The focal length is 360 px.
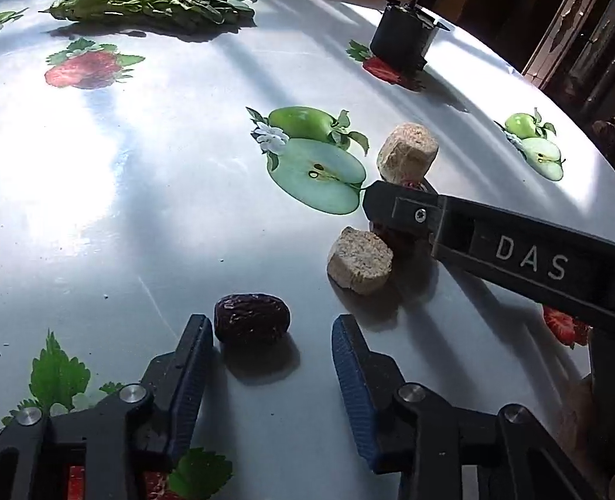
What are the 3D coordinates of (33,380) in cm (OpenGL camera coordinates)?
(-9.5, -4.9, -9.4)

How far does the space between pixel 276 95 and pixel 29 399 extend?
0.22m

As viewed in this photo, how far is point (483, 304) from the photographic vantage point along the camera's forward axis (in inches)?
7.00

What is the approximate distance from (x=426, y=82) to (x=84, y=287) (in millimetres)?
345

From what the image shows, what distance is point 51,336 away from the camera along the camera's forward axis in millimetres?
106

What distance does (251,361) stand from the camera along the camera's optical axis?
0.13m

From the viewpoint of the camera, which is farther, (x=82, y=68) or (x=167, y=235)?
(x=82, y=68)

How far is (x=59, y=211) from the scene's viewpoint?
0.13m

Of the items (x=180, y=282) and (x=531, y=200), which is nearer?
(x=180, y=282)

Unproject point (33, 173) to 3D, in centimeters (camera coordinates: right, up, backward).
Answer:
(-13.5, 3.6, -13.8)

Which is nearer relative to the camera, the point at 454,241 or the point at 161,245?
the point at 454,241

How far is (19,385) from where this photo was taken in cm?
9.1

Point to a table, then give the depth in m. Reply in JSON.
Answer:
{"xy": [98, 199], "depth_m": 0.143}

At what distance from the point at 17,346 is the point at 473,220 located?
157 mm

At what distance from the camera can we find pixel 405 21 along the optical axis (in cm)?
28.4

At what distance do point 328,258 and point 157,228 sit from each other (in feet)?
0.25

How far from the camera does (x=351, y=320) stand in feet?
0.40

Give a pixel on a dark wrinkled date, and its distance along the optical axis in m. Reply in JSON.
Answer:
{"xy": [252, 317], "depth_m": 0.121}

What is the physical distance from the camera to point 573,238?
66 millimetres

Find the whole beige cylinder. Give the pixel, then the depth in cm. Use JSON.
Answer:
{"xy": [359, 259], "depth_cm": 14.8}
